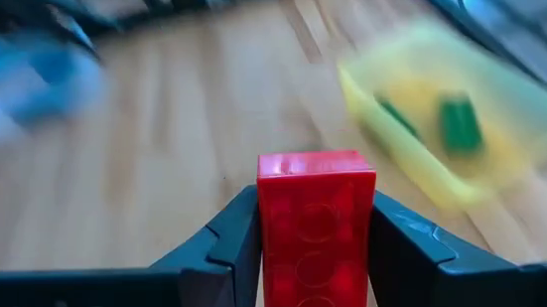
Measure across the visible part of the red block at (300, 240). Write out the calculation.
True size ≈ 2.8 cm
Opposite edges: (263, 240), (366, 240)
Apparent size = 366 - 263 = 103 px
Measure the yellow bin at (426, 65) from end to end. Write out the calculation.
True size ≈ 18.6 cm
Opposite edges: (396, 35), (520, 174)
Apparent size = sqrt((520 - 396)^2 + (174 - 35)^2) = 186 px
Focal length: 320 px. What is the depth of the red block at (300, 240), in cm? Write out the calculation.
Depth = focal length * true size / apparent size = 320 * 2.8 / 103 = 8.7 cm
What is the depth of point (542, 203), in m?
0.285
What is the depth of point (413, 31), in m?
0.358
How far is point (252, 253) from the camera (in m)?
0.080
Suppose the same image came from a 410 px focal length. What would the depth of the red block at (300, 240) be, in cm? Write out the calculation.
Depth = focal length * true size / apparent size = 410 * 2.8 / 103 = 11.1 cm
